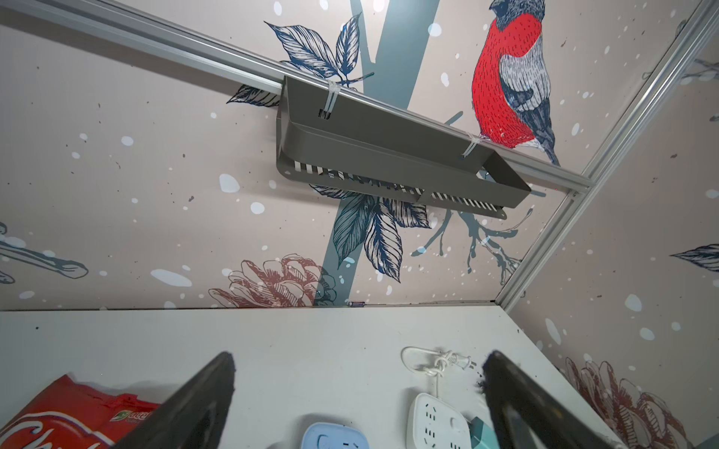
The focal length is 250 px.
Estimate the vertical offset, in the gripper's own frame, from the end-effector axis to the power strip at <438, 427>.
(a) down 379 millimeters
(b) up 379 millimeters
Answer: a
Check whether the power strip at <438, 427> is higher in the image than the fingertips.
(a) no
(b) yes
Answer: a
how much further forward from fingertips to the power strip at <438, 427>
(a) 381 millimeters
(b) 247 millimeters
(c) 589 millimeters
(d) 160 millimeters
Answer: d
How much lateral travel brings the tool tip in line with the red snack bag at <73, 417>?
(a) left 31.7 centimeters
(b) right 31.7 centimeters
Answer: a
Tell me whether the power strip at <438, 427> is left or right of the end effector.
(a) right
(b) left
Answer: a
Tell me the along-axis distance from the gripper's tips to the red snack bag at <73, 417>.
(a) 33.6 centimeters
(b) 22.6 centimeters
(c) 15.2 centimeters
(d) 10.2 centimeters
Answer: d
